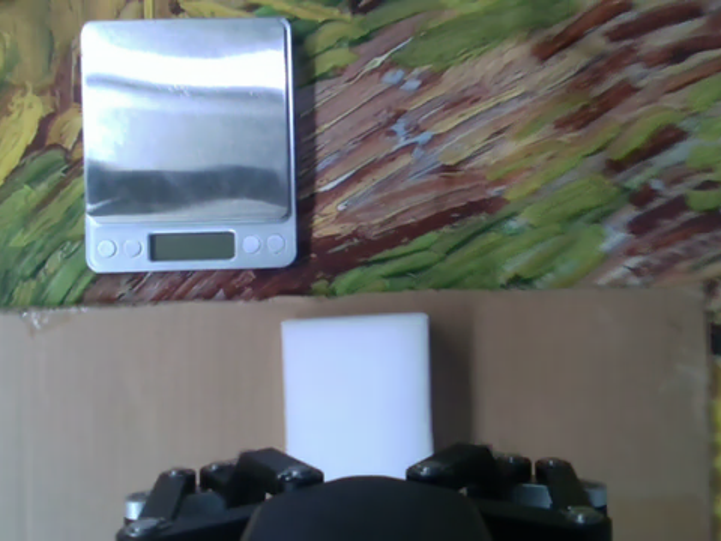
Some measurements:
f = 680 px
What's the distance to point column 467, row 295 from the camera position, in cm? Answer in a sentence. Looking through the camera, point column 467, row 295 is about 34.6 cm away.
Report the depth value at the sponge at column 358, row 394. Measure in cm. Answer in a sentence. The estimated depth of the sponge at column 358, row 394 from the camera is 31.3 cm.
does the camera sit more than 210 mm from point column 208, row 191 yep
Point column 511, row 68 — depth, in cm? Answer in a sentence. The camera is separated from point column 511, row 68 by 34.7 cm.
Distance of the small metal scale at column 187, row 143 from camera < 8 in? nope
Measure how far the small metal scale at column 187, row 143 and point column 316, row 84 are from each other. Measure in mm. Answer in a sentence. The 3D distance between the small metal scale at column 187, row 143 and point column 316, row 84 comes to 72 mm.
